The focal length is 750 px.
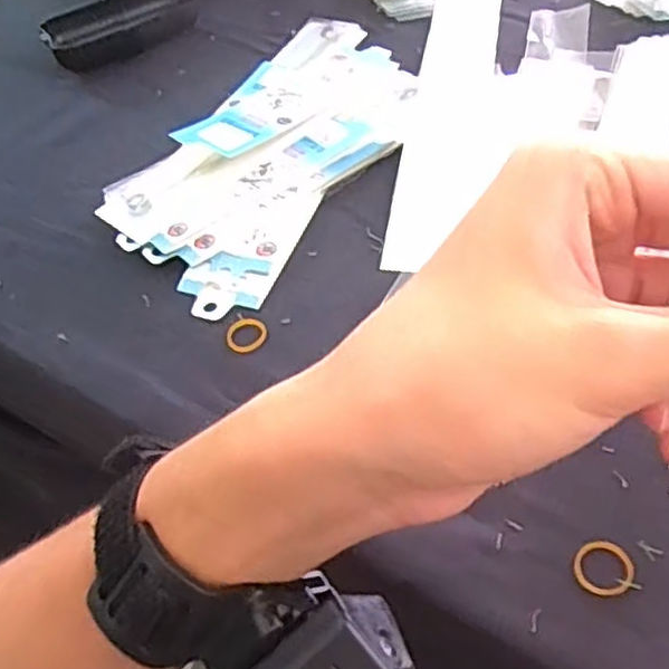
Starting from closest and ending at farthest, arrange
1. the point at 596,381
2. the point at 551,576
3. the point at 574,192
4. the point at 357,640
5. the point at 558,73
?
the point at 596,381
the point at 574,192
the point at 357,640
the point at 551,576
the point at 558,73

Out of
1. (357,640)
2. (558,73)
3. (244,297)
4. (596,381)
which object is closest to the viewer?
(596,381)

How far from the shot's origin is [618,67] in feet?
1.583

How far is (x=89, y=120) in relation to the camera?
50.9cm

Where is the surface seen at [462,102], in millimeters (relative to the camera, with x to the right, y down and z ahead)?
(80, -145, 466)

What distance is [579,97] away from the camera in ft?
1.535

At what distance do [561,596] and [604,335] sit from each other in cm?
15.4

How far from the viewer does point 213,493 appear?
206mm

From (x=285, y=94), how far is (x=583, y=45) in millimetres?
207

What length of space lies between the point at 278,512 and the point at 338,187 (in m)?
0.273

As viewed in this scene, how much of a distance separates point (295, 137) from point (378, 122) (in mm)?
51

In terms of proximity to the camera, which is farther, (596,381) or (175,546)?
(175,546)

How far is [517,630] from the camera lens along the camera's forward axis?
27.3 centimetres

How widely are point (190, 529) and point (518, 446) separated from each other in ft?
0.328

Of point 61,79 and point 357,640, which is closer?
point 357,640

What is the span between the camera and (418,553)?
289 mm

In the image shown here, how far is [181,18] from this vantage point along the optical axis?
57.1 centimetres

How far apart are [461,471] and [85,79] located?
46.8cm

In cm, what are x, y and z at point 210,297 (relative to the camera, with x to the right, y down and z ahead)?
(-6.5, -1.9, 39.2)

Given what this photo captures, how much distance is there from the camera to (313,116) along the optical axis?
18.17 inches

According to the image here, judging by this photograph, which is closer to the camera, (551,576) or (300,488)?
(300,488)

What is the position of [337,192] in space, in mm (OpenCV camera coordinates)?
(2, -83, 439)

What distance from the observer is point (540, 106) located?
464 mm
